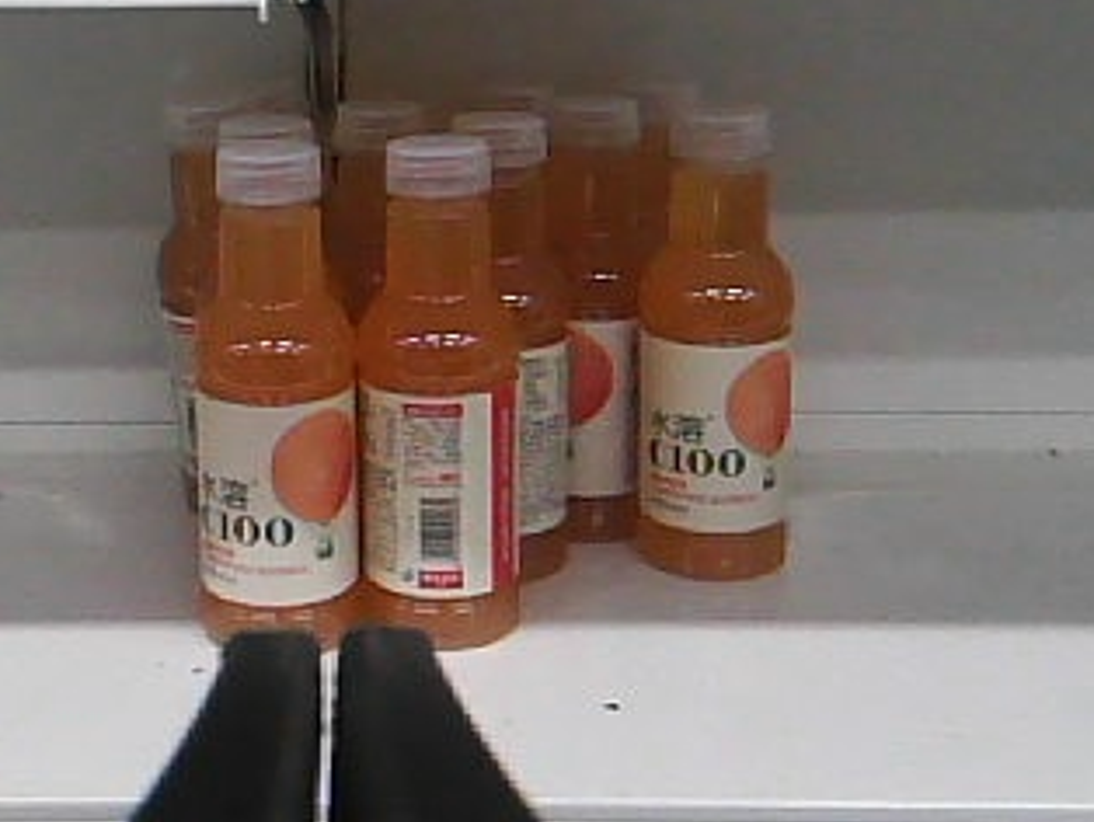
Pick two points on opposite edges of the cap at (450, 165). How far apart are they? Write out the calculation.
True size ≈ 3.8 cm
Edges: (388, 165), (489, 165)
Apparent size = 489 - 388 = 101 px
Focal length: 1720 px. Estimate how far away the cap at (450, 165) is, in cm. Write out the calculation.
Distance = focal length × true size / apparent size = 1720 × 3.8 / 101 = 64.7 cm
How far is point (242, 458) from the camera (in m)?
0.650
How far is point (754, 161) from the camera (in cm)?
69.8
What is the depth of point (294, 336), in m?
0.644
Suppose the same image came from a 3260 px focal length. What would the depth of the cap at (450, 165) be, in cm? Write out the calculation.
Distance = focal length × true size / apparent size = 3260 × 3.8 / 101 = 122.7 cm
